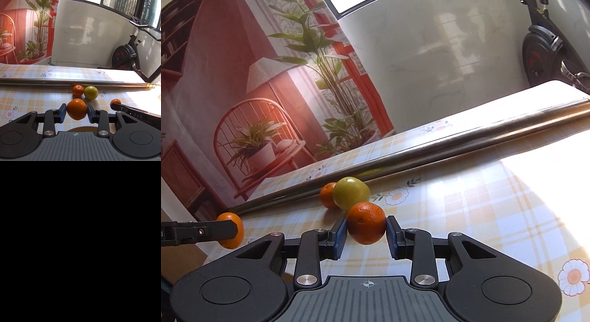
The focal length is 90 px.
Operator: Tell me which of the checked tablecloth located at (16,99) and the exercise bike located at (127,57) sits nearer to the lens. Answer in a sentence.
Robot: When the checked tablecloth located at (16,99) and the exercise bike located at (127,57) are compared by distance to the camera, the closer is the checked tablecloth.
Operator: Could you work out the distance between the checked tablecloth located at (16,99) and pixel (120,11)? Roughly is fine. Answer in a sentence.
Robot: The checked tablecloth located at (16,99) and pixel (120,11) sit about 1864 millimetres from each other.
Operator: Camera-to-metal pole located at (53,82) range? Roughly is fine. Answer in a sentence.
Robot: Looking through the camera, the metal pole located at (53,82) is about 312 millimetres away.
